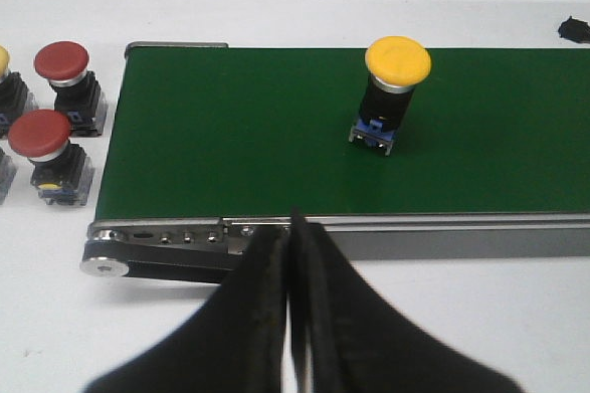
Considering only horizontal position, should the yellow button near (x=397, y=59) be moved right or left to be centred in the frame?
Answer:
left
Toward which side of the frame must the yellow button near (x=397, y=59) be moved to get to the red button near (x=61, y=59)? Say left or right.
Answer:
left
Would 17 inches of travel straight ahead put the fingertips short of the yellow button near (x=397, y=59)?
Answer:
nope
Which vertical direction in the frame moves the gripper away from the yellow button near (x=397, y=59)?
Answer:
down
